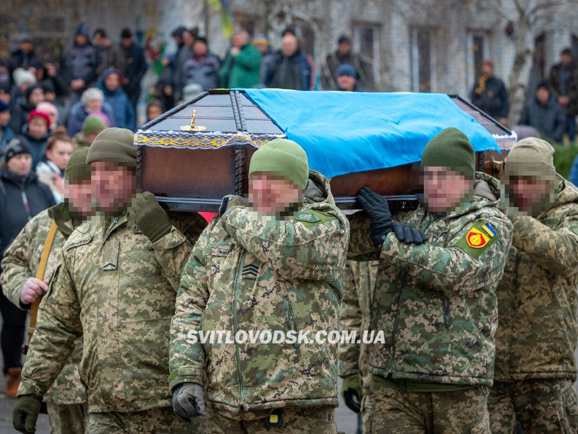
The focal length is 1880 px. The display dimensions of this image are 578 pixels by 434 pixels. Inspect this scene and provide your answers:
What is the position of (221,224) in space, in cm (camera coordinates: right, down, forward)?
(-28, 3, 775)

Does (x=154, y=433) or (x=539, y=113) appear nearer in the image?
(x=154, y=433)

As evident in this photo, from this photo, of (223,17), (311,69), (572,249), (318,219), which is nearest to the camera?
(318,219)

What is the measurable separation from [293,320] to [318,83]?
75.5 ft

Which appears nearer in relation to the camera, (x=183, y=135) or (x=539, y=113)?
(x=183, y=135)

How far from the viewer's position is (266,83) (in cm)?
2620

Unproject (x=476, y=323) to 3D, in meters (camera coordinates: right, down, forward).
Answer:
(0.86, 0.49, 8.63)

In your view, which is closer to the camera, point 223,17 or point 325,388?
point 325,388

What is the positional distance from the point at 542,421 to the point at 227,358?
2.78 m

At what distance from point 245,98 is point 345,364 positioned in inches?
84.2

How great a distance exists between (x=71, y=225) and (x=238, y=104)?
1.58 metres

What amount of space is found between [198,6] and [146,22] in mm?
2481

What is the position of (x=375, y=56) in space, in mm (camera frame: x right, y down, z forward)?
(1972, -3650, 42970)

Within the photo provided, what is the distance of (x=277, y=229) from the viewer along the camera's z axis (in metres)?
7.30

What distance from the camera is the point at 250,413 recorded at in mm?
7441

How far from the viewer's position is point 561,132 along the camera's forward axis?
29.3 m

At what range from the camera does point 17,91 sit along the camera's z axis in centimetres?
2829

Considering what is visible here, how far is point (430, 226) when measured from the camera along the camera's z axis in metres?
8.72

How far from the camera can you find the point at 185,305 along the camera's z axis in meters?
7.74

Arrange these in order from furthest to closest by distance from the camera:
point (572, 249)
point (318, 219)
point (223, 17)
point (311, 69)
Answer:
point (223, 17), point (311, 69), point (572, 249), point (318, 219)

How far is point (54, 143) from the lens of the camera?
16030 mm

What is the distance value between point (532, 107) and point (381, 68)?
853 centimetres

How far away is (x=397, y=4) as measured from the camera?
41.6m
